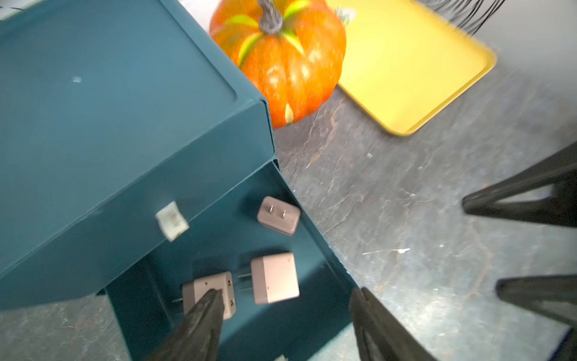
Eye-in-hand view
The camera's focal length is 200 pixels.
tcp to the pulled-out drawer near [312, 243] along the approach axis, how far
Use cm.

12

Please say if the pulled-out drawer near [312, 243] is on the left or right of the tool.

right

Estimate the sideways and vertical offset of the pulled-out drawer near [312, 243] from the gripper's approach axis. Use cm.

right 3, then down 8

